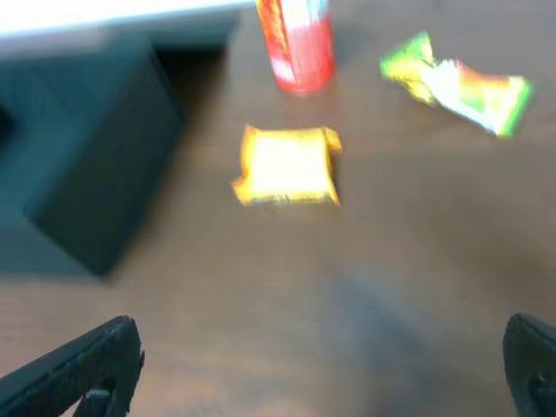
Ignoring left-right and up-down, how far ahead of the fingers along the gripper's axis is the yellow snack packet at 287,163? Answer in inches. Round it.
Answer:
8 inches
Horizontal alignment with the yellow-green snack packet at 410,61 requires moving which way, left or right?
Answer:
Right
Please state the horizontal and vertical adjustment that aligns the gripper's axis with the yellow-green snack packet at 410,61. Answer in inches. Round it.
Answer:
Right: 3 inches / up: 2 inches
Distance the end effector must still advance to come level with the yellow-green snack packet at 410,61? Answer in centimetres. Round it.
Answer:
28 centimetres
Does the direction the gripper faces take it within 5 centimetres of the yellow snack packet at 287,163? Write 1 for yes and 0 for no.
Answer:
1
